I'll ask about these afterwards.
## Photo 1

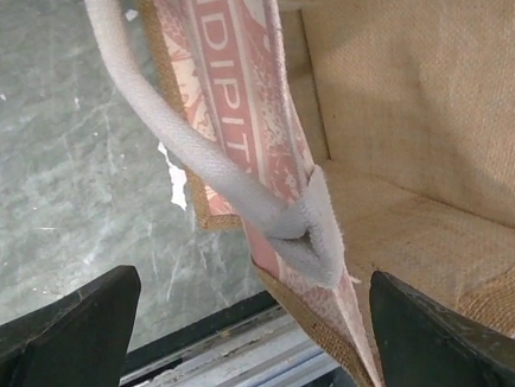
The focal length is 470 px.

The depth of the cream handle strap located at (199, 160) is 191 millimetres.
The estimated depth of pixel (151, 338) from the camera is 398 millimetres.
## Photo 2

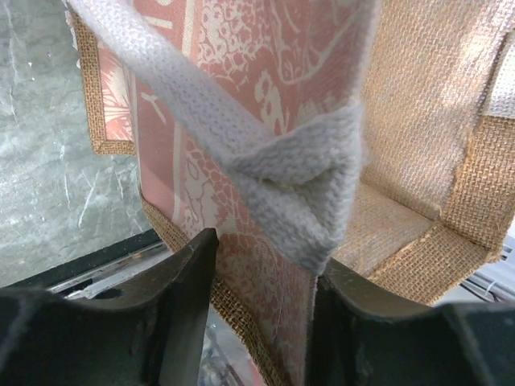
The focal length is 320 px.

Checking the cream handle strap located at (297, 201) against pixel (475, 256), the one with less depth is the cream handle strap located at (297, 201).
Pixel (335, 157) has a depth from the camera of 63 millimetres.
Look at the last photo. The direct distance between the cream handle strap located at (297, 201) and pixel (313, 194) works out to 5 millimetres.
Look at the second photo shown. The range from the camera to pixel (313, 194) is 72 millimetres.
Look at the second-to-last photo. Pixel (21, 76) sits 318 millimetres from the camera.
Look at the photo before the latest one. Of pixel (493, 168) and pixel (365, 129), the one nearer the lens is pixel (493, 168).
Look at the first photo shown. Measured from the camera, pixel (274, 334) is 449 millimetres away.
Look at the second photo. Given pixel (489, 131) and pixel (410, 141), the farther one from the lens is pixel (410, 141).
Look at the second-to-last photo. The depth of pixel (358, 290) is 247 millimetres.
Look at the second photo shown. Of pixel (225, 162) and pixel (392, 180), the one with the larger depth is pixel (392, 180).
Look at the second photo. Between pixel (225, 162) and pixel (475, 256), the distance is 152 millimetres.
